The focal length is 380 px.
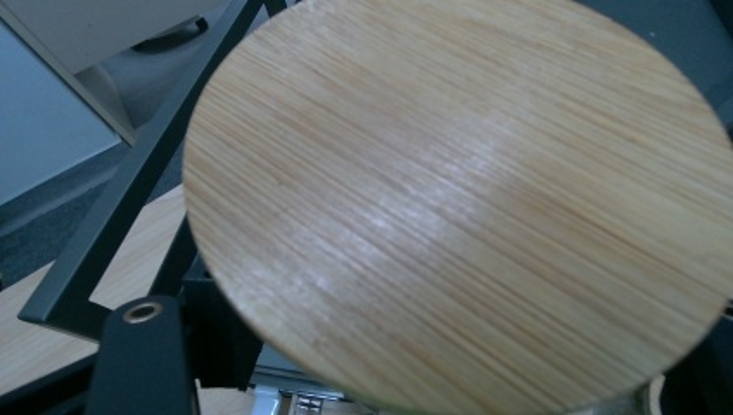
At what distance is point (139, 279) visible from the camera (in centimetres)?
31.0

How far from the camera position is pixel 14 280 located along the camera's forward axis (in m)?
1.118

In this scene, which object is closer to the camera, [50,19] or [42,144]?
[50,19]

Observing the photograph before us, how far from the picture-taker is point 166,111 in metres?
0.163

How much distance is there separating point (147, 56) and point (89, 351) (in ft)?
5.846

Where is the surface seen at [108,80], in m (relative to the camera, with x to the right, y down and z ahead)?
(-1.054, -0.522, 1.516)

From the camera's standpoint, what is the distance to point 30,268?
3.724 ft

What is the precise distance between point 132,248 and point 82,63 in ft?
3.818

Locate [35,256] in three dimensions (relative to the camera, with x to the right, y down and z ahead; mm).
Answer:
(-1035, 151, 1162)

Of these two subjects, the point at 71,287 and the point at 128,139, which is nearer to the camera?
the point at 71,287

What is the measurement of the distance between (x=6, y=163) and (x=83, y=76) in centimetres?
35.0

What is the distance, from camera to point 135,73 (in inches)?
63.20

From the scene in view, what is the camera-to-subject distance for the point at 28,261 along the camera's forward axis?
1155mm

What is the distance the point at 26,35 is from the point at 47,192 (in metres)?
0.495

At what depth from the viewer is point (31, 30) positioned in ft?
3.407

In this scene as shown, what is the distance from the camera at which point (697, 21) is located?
0.233 m

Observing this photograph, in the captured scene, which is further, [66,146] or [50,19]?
[66,146]

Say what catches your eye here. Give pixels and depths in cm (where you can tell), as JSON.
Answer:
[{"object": "black rail", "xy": [130, 199], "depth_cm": 14.0}, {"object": "lid", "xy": [457, 199]}]
